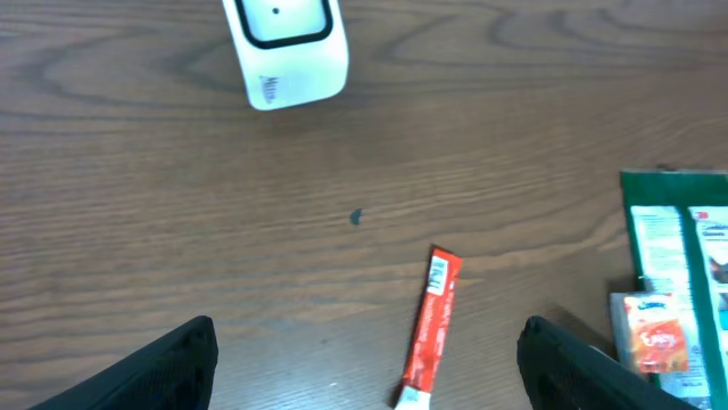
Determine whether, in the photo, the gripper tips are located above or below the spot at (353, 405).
above
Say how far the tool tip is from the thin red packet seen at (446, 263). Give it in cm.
26.3
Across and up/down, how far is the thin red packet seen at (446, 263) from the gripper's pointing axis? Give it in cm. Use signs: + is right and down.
[+7.5, +12.9]
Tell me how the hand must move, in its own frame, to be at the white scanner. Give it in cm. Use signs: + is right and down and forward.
[-6.1, -6.3, +24.9]
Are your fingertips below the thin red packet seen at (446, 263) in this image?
yes
